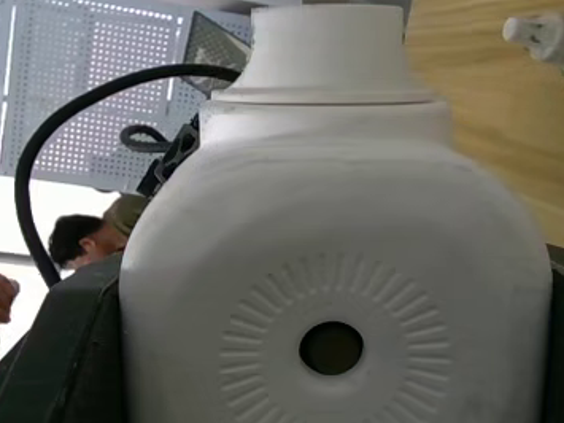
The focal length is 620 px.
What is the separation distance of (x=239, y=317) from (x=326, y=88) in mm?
31

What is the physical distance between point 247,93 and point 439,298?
0.036 m

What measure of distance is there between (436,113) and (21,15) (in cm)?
141.4

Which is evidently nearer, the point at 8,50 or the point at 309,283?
the point at 309,283

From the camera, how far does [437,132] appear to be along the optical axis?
8.2 cm

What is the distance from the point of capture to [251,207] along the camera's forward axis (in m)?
0.074

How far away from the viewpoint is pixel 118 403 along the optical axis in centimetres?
7.9

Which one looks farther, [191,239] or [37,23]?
[37,23]

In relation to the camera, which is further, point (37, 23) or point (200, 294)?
point (37, 23)

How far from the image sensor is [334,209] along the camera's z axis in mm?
74

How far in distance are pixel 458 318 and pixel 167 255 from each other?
3.7 centimetres

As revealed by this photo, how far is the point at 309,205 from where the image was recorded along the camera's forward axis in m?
0.074

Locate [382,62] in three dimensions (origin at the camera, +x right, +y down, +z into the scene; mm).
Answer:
(13, -19, 81)

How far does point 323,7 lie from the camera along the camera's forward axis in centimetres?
7.8

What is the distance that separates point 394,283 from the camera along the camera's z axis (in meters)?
0.077

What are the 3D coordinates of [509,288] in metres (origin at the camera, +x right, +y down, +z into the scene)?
(0.028, 0.009, 0.077)

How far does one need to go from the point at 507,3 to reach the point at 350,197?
0.517m

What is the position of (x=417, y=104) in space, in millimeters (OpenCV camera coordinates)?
(18, -14, 81)

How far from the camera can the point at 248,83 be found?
8.4 cm

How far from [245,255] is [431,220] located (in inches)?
0.89

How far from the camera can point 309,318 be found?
7.8cm
